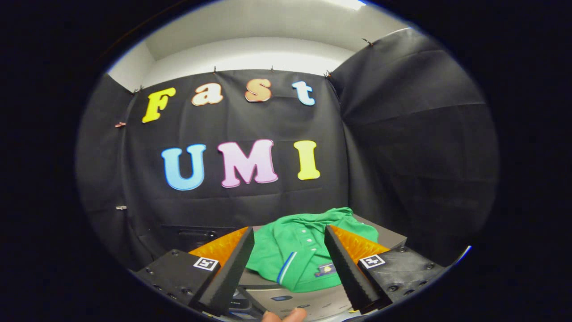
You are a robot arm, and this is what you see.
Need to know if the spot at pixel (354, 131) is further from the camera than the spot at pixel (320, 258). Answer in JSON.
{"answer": true}
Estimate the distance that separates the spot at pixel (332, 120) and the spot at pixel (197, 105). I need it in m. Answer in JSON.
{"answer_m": 1.013}
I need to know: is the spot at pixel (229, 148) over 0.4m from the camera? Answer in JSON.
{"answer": true}
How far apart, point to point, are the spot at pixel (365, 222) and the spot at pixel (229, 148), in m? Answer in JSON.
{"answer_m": 0.827}
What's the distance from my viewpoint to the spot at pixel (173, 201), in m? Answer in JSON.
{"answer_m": 0.673}
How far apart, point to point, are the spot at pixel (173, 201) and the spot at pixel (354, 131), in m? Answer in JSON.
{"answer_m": 1.347}
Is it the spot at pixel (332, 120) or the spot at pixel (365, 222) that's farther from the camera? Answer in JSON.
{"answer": "spot at pixel (332, 120)"}
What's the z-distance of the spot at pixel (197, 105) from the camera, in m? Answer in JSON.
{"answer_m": 0.775}
